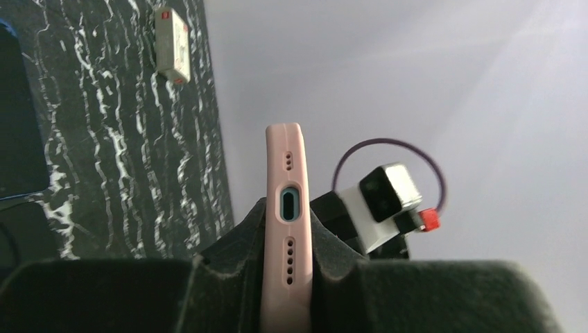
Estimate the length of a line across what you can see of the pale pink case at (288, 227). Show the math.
Real size ≈ 1.3 cm
Opposite edges: (265, 227), (310, 228)
Size in pixels = √((310 - 265)² + (228 - 227)²) = 45 px
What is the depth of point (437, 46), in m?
0.71
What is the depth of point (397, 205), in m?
0.25
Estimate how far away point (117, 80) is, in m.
0.39
